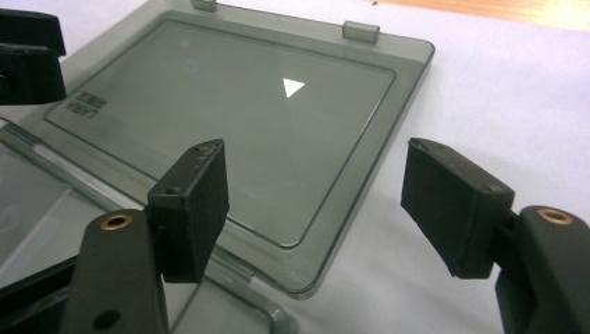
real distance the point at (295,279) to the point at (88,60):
0.227 m
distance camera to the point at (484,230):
0.069 m
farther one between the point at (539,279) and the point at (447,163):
the point at (447,163)
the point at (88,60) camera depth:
0.228 m
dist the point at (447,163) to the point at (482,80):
0.096 m
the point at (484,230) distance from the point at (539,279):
0.016 m
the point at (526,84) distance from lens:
0.142 m
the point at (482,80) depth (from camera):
0.148 m
